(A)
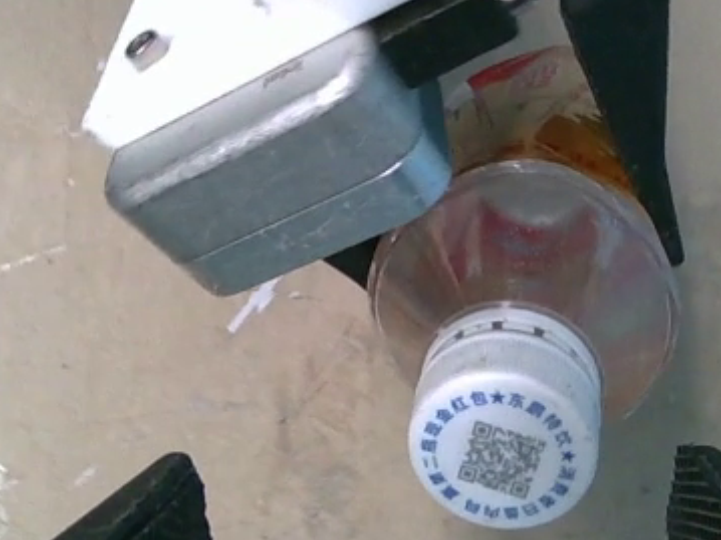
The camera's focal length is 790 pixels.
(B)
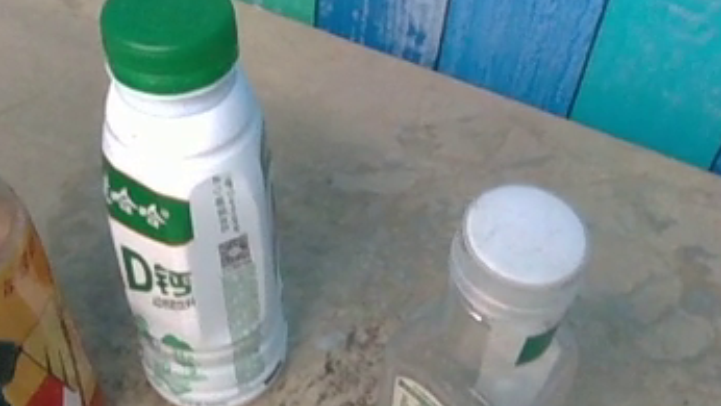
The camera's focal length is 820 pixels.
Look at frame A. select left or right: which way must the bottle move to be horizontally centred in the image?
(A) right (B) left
(B)
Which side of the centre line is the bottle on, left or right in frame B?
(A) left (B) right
(A)
